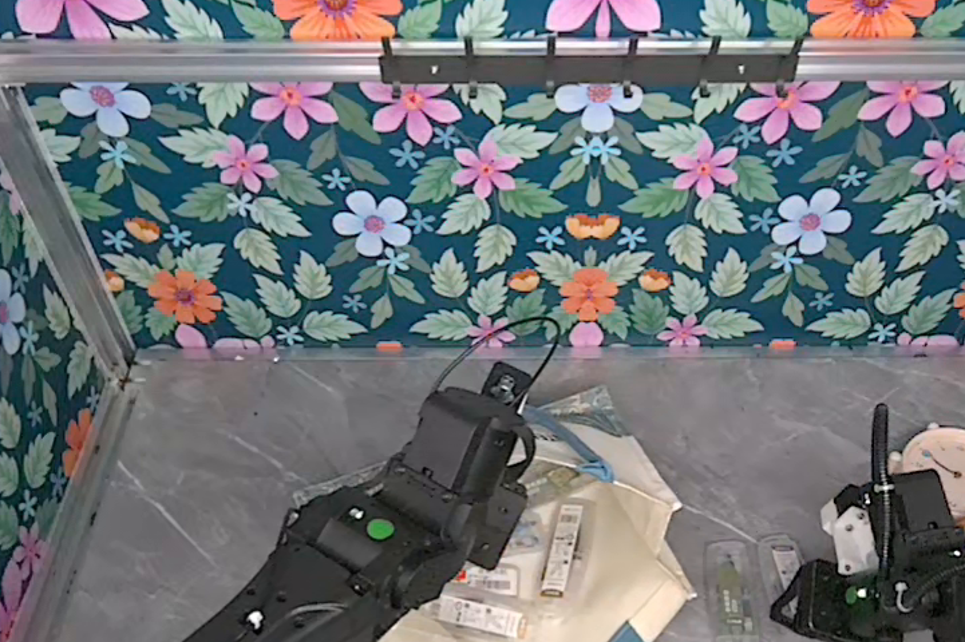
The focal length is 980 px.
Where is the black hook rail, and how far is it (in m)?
(471, 71), 0.940 m
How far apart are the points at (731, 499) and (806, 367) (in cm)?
23.8
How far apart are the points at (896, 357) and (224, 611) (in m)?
0.990
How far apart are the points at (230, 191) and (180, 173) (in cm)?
5.5
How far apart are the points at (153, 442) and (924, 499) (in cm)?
85.6
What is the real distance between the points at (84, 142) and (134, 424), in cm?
33.3
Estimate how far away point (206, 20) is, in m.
0.934
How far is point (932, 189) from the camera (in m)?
1.089
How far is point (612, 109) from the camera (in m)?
1.016
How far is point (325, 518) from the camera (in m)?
0.572
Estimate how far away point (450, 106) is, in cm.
100.7
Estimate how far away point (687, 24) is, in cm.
94.6
